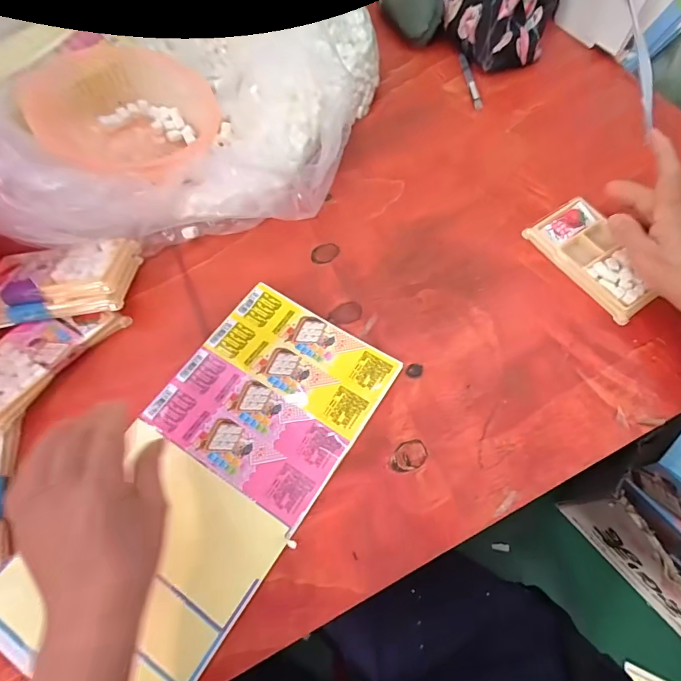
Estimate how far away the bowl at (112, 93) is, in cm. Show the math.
Endpoints: (17, 94), (222, 121)
Physical span ≈ 23.5 cm
Apparent span = √((222 − 17)² + (121 − 94)²) = 207 px
Focal length ≈ 410 px
Distance from the camera = focal length × physical span ÷ apparent span = 410 × 23.5 ÷ 207 = 46.5 cm
